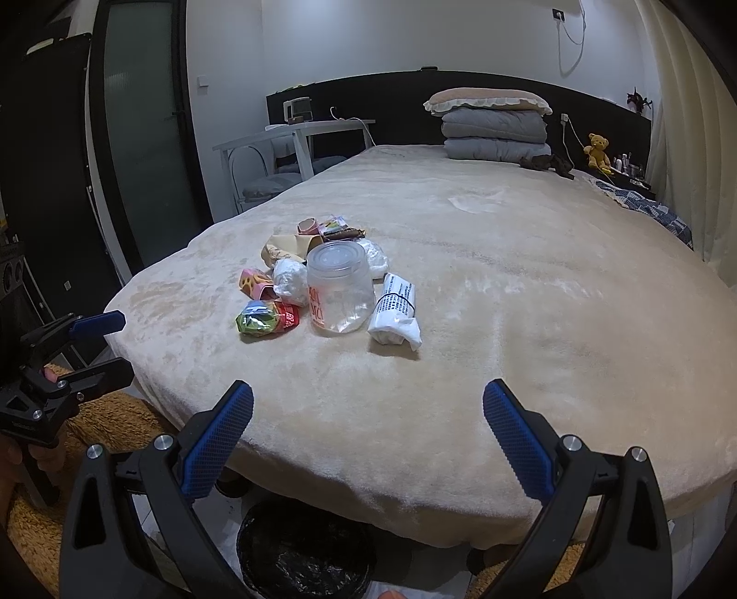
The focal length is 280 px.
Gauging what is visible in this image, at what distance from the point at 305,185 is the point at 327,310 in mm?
705

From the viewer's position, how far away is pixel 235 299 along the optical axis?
0.342 metres

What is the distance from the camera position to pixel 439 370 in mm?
238

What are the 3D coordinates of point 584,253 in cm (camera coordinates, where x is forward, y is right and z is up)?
(35.9, 36.3, 8.6)

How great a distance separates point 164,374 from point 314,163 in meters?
1.898

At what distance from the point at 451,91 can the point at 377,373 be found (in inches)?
62.29

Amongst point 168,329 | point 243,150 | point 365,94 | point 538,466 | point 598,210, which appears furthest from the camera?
point 365,94

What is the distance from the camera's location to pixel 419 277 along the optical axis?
13.66 inches

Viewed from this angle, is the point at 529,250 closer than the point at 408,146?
Yes

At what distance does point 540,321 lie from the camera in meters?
0.255

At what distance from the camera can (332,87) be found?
1631mm

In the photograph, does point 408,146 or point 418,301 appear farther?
point 408,146

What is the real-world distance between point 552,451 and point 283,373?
234mm

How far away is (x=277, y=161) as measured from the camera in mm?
1828

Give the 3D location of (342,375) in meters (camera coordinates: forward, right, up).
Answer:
(0.249, -0.021, -0.062)

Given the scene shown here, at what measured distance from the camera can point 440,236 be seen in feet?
1.399

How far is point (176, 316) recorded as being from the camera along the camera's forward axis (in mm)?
328
